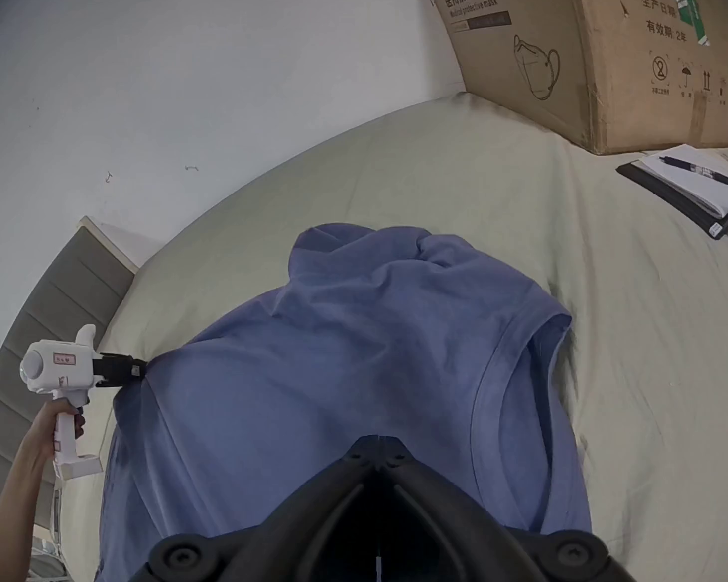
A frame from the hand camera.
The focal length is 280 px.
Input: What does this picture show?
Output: A blue garment is spread out on a bed with a pale sheet, with a hand-held white gripper at its left side, a black gripper in front, and a cardboard box and a notebook with a pen to the right.
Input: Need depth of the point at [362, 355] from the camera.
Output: 21.2 cm
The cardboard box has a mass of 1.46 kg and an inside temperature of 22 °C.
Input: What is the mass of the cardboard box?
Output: The cardboard box has a mass of 1.46 kg.
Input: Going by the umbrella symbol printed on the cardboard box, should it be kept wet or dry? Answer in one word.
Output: Dry
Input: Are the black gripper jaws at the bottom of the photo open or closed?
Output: The black gripper's jaws look closed, with their tips together.
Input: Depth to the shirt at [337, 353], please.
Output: 22.3 cm
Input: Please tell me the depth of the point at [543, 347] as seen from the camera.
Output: 15.9 cm
